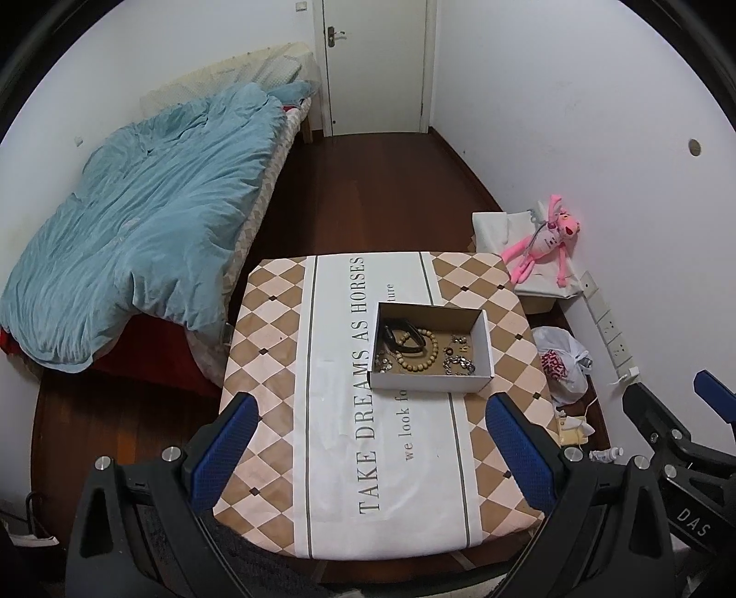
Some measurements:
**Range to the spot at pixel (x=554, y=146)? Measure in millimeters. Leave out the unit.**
788

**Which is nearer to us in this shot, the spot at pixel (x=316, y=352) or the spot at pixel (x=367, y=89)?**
spot at pixel (x=316, y=352)

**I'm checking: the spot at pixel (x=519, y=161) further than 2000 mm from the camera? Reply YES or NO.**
NO

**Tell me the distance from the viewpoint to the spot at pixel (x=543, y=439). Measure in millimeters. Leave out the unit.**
74

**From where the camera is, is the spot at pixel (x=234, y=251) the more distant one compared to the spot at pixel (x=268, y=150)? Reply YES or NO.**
NO

